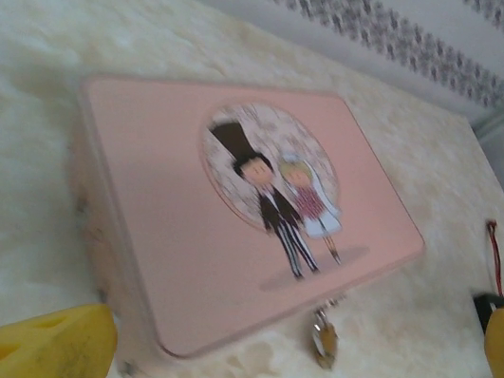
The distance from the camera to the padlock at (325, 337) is 301 millimeters.
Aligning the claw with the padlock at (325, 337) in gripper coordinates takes 20 millimeters right and 168 millimeters down.
